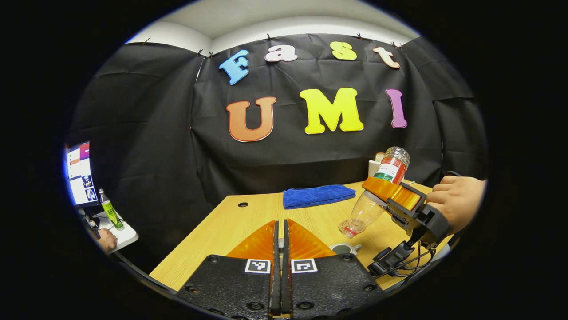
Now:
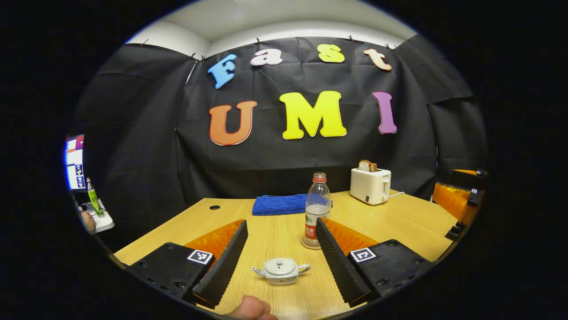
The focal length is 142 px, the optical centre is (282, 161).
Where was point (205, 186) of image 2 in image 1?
[227, 184]
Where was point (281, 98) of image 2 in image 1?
[301, 94]
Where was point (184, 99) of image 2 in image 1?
[197, 96]
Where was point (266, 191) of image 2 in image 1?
[291, 185]
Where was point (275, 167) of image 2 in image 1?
[300, 161]
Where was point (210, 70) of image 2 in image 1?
[221, 66]
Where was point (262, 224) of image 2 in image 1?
[298, 217]
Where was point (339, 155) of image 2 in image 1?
[358, 148]
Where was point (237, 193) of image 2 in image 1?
[262, 188]
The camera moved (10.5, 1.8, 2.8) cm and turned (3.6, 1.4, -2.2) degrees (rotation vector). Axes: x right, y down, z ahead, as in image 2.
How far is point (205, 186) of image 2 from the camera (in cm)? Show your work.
In image 1: (227, 184)
Lens distortion: too large to triangulate
Estimated depth ≈ 75.0 cm
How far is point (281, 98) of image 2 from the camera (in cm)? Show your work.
In image 1: (301, 94)
Lens distortion: too large to triangulate
Estimated depth ≈ 70.4 cm
